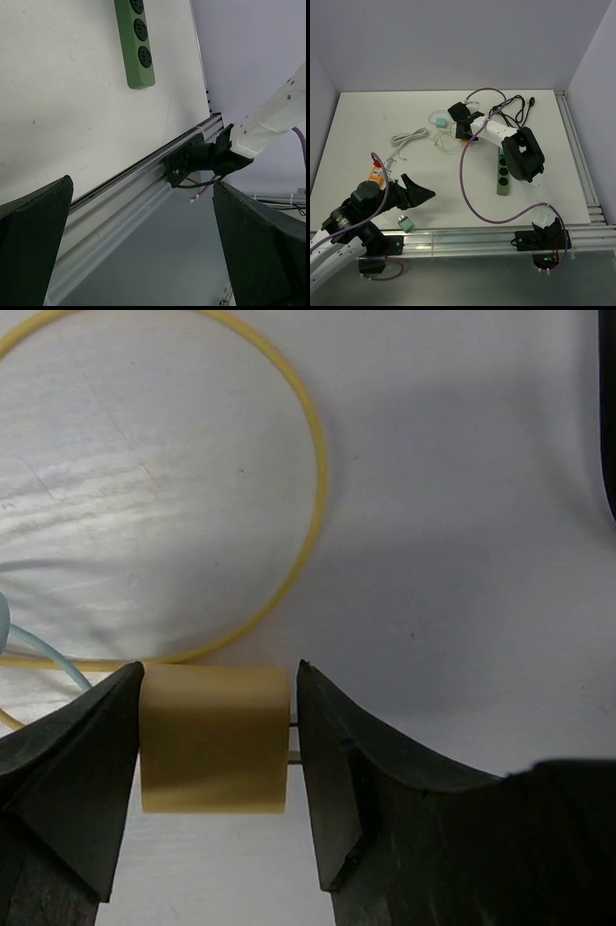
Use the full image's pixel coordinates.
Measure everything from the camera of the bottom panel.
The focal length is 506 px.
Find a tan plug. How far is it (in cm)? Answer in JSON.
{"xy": [212, 759], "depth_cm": 12.7}
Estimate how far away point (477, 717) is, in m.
0.161
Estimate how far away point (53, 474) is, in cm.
14.3
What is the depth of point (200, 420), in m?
0.140
